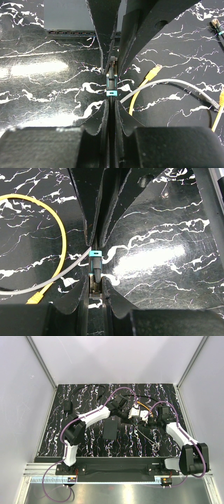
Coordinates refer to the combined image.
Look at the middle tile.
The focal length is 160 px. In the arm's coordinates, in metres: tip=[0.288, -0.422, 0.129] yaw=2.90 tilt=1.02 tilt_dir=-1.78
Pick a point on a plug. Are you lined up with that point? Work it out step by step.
Plug: pixel (95, 268)
Going straight down, the gripper lands at: (96, 281)
Gap right in the image ≈ 0.000 m
Gap up in the image ≈ 0.011 m
Image right, in the arm's axes = (cos(yaw), sin(yaw)) = (cos(2.90), sin(2.90)) = (-0.971, 0.239)
Image up, in the arm's axes = (-sin(yaw), cos(yaw)) = (-0.239, -0.971)
Move = gap right × image right + gap up × image up = 0.000 × (-0.971, 0.239) + 0.011 × (-0.239, -0.971) = (-0.003, -0.011) m
Goal = tip + move = (0.288, -0.422) + (-0.003, -0.011) = (0.285, -0.433) m
Length of the move = √((-0.003)² + (-0.011)²) = 0.011 m
Lined up (within 0.02 m)? 0.011 < 0.02, so yes
